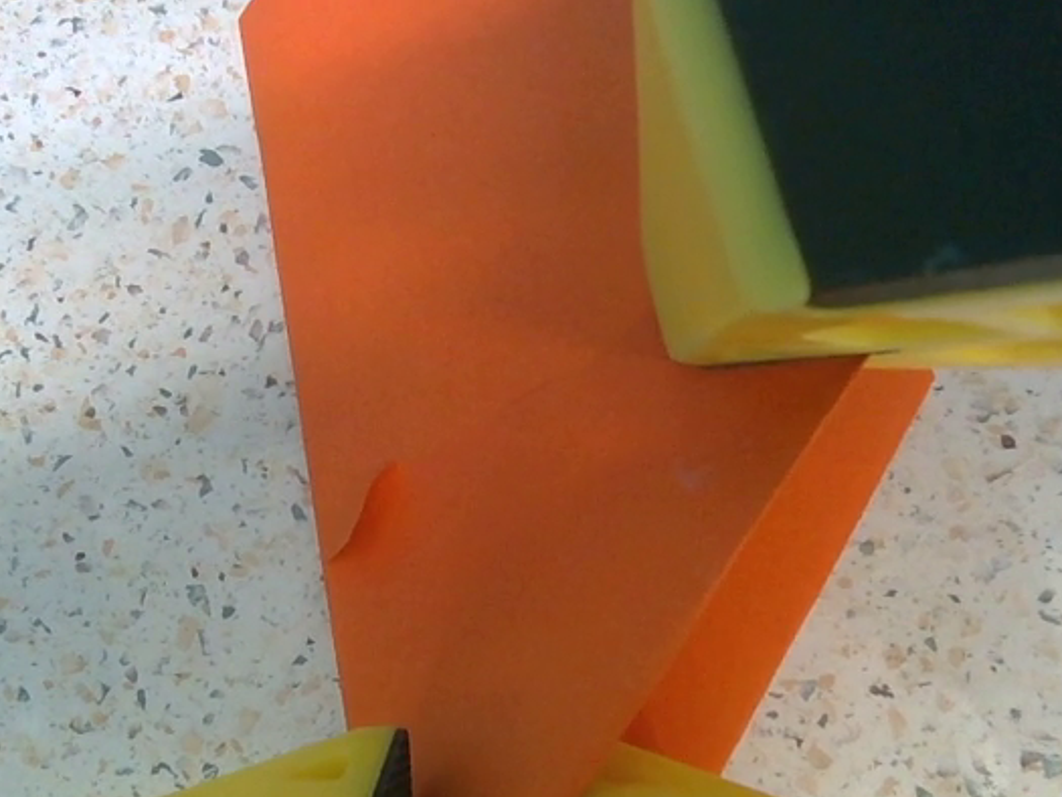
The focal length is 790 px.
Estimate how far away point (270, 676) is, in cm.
12.2
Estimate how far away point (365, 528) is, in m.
0.123
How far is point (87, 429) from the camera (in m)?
0.135
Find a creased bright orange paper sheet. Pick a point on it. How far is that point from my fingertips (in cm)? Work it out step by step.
Where the fingertips would meet: at (471, 767), depth ≈ 9.3 cm
Creased bright orange paper sheet: at (579, 530), depth ≈ 10.8 cm
Ahead = object depth - fingertip depth = 10.8 - 9.3 = 1.5 cm
Right of the fingertips ≈ 1.5 cm
Down from the fingertips ≈ -2.7 cm
Distance = √(ahead² + right² + down²) = √(1.5² + 1.5² + (-2.7)²) = 3.4 cm
